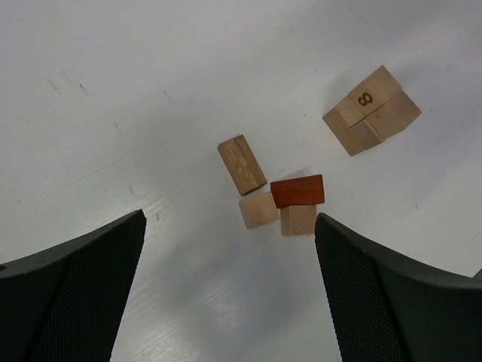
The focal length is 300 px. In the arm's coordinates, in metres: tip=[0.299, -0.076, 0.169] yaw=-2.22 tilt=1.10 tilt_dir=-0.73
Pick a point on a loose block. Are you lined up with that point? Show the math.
Loose block: pixel (242, 164)
Where the gripper would land if it went straight down: (208, 232)
Gap right in the image ≈ 0.033 m
Gap up in the image ≈ 0.071 m
Image right, in the arm's axes = (cos(yaw), sin(yaw)) = (cos(-2.22), sin(-2.22)) = (-0.605, -0.797)
Image up, in the arm's axes = (-sin(yaw), cos(yaw)) = (0.797, -0.605)
Move = gap right × image right + gap up × image up = 0.033 × (-0.605, -0.797) + 0.071 × (0.797, -0.605) = (0.037, -0.069) m
Goal = tip + move = (0.299, -0.076) + (0.037, -0.069) = (0.336, -0.145) m
Distance to move = √(0.037² + (-0.069)²) = 0.078 m
Lined up (within 0.02 m)? 0.078 ≥ 0.02, so no
